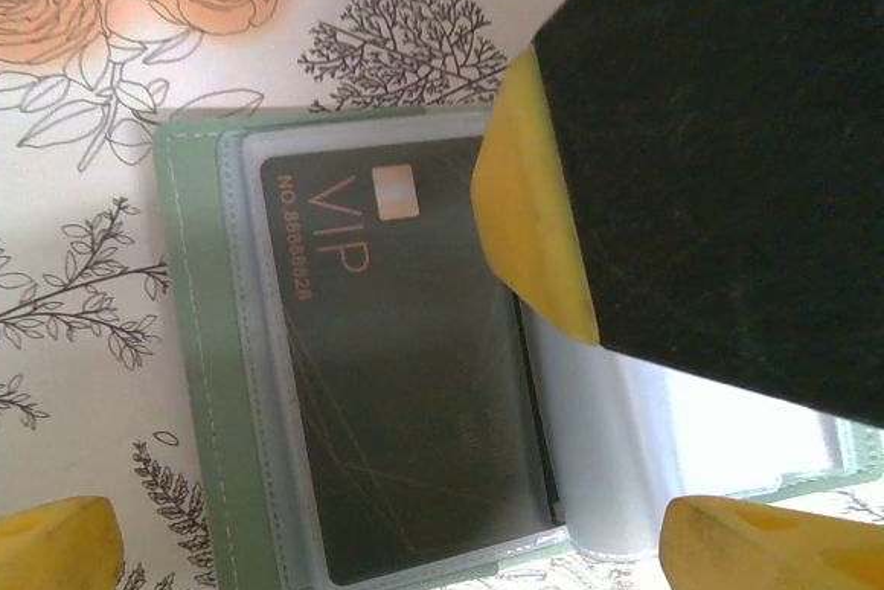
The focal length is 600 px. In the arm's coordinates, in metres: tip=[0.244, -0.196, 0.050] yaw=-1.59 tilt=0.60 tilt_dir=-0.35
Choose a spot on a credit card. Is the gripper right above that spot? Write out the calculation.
Credit card: pixel (429, 465)
Spot straight below the gripper: (384, 488)
Error right in the picture ~ 0.009 m
Error up in the picture ~ 0.003 m
Picture right, in the arm's axes = (cos(yaw), sin(yaw)) = (cos(-1.59), sin(-1.59)) = (-0.019, -1.000)
Picture up, in the arm's axes = (-sin(yaw), cos(yaw)) = (1.000, -0.019)
Move = error right * picture right + error up * picture up = 0.009 * (-0.019, -1.000) + 0.003 * (1.000, -0.019) = (0.003, -0.009) m
Target = tip + move = (0.244, -0.196) + (0.003, -0.009) = (0.247, -0.205) m
Distance to move = sqrt(0.003**2 + (-0.009)**2) = 0.009 m
Lined up (within 0.02 m)? 0.009 < 0.02, so yes
